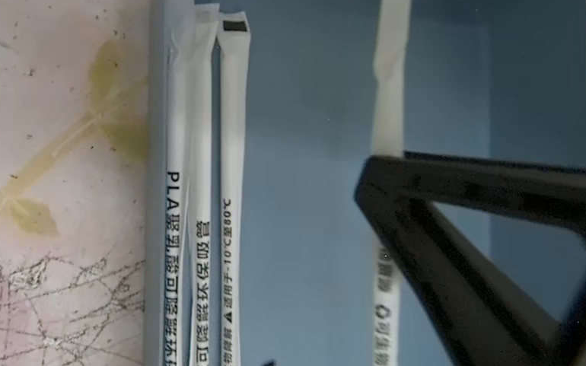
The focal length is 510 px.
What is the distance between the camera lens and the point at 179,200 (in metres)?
0.20

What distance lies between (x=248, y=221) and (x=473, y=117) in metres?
0.12

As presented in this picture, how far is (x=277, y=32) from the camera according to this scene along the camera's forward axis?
224mm

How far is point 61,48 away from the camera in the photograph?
179 millimetres

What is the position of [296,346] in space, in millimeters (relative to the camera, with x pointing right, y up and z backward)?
(-2, -62, -232)

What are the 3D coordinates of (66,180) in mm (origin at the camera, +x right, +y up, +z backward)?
(-86, 0, -183)

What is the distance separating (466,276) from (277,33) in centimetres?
11.5

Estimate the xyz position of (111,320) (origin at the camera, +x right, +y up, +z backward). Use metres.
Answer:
(-0.070, -0.051, -0.194)

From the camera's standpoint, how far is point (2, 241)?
17.2cm

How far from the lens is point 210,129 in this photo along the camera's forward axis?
20.8 centimetres

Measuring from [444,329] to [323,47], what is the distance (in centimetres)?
12.0

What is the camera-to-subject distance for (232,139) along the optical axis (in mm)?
209

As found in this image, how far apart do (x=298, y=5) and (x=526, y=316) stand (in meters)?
0.14

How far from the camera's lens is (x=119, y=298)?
196 millimetres

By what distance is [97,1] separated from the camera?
18.5cm

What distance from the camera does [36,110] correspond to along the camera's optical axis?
0.576 feet
